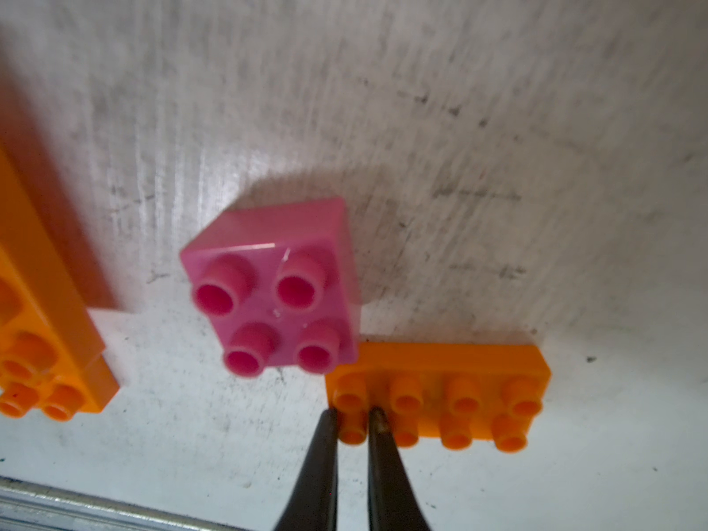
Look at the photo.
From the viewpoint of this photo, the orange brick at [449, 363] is 0.09 m away.
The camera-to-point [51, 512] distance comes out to 0.17 m.
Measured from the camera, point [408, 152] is 0.07 m away.
